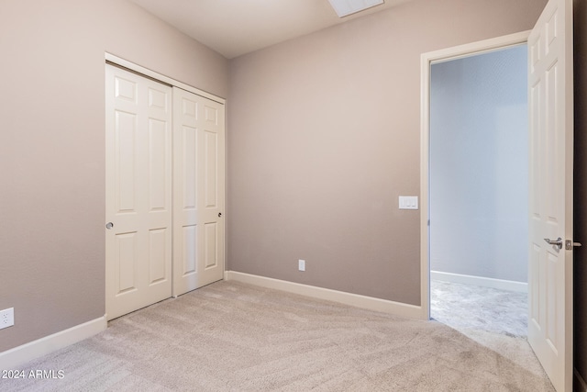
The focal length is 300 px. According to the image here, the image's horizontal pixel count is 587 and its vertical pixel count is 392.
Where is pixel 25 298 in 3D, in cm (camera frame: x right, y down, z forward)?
(-185, 71, 204)

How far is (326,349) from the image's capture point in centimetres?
219

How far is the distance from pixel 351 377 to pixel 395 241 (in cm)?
135

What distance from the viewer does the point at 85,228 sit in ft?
7.84

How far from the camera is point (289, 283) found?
347 centimetres

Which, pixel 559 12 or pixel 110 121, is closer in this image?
pixel 559 12

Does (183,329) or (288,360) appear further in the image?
(183,329)

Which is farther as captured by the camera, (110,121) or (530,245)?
(110,121)

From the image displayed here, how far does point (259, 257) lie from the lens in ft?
12.2

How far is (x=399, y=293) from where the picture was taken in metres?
2.82

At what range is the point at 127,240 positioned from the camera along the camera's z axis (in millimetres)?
2807

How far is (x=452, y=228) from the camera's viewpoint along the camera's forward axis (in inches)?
152

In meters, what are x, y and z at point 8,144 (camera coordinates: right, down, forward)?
(-1.89, -0.34, 1.96)

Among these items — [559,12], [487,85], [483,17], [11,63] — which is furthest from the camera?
[487,85]

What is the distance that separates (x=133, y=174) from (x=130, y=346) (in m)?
1.50

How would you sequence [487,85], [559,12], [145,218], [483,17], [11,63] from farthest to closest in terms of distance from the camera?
[487,85] → [145,218] → [483,17] → [11,63] → [559,12]

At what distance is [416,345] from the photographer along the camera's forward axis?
223cm

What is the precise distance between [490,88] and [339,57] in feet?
6.52

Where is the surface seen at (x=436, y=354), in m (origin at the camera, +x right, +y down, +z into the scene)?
(1.02, 1.13, 2.11)

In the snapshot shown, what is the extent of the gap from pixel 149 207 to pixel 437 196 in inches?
138

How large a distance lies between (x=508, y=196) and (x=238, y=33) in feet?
12.0

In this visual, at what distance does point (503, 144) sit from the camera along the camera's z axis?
354 centimetres

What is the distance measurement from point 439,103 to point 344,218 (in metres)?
2.16
